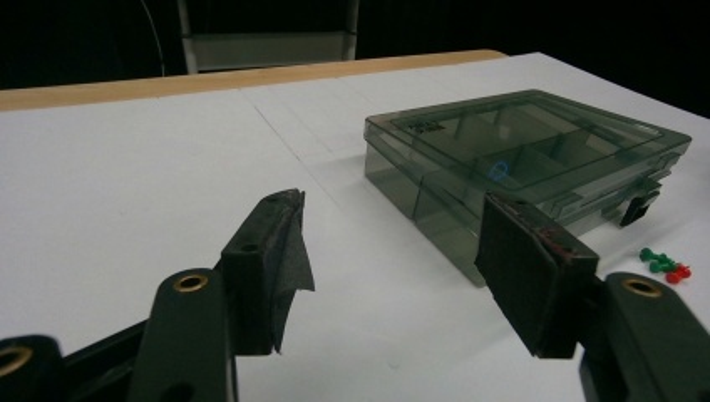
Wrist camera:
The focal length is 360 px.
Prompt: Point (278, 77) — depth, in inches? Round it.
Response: 18

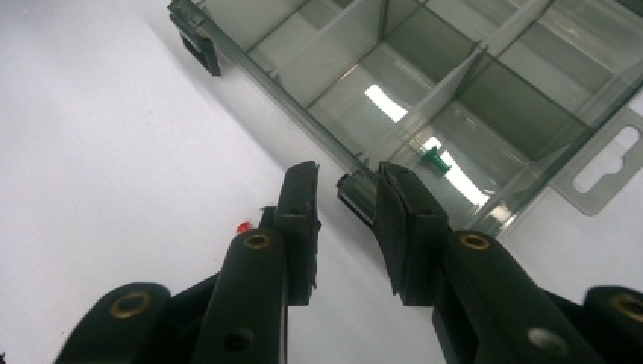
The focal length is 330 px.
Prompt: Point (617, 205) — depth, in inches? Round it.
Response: 6

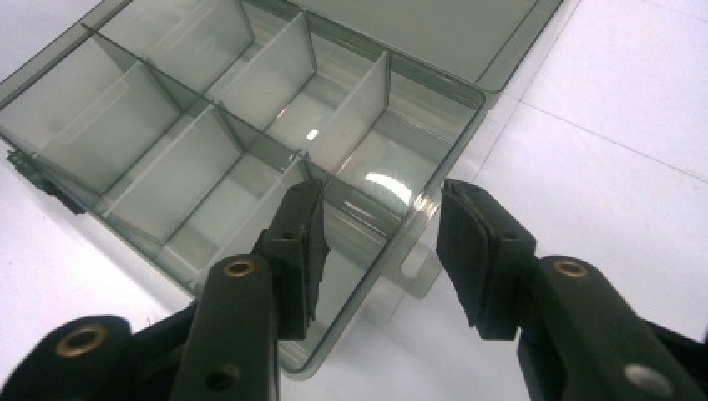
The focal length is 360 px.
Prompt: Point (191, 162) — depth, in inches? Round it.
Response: 6

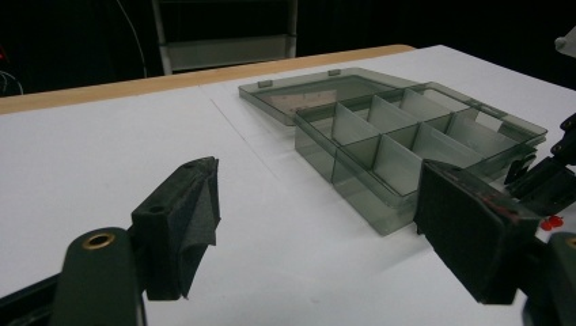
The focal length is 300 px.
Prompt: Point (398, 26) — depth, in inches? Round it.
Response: 52

